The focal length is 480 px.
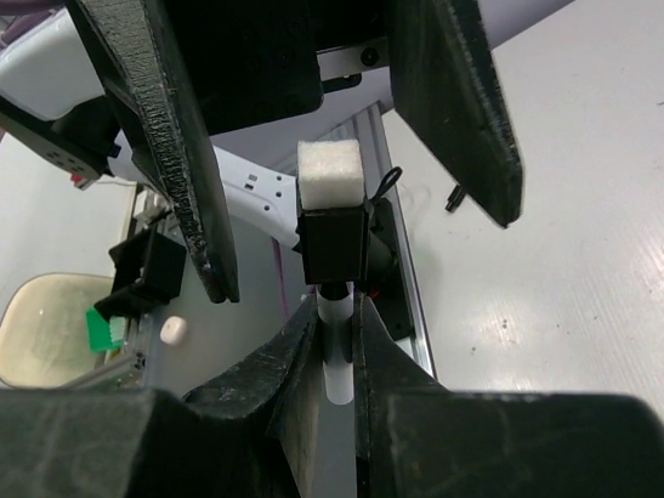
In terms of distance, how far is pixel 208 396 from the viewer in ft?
0.247

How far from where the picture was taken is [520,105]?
1.912ft

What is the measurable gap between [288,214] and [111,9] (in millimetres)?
384

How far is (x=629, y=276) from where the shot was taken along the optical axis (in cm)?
42.1

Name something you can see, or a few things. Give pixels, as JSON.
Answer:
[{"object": "white pen", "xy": [335, 377]}]

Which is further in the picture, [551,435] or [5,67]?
[5,67]

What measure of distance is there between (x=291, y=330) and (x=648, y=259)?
1.396 feet

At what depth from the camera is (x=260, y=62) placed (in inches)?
5.64

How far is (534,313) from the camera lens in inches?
18.08

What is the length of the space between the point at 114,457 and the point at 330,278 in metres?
0.073

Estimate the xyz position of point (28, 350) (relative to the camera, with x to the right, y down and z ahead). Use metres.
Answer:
(-0.805, 0.269, 1.295)

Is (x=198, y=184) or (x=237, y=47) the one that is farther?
(x=237, y=47)

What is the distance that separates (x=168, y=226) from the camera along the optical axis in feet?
3.234

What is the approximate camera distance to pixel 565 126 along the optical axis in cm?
53.0

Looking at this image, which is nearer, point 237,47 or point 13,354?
point 237,47

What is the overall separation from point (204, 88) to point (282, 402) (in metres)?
0.106

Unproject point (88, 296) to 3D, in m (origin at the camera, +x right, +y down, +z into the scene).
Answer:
(-0.720, 0.142, 1.436)

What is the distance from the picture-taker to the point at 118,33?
9.1 centimetres
